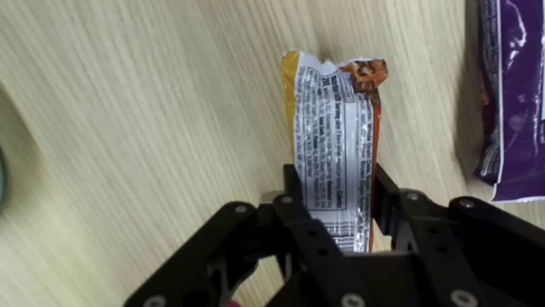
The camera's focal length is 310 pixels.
Tell me the distance from the camera to point (473, 83). (in centimetres) No need to be exact.

18

Tell me the distance from the camera to point (168, 80). (in centimetres) No need to be exact.

19

Tell me the distance from the camera to point (224, 194). (in centimetres) No need to be exact.

21

Tell me the distance from the camera to point (469, 271). (in centimetres) No need to be exact.

8

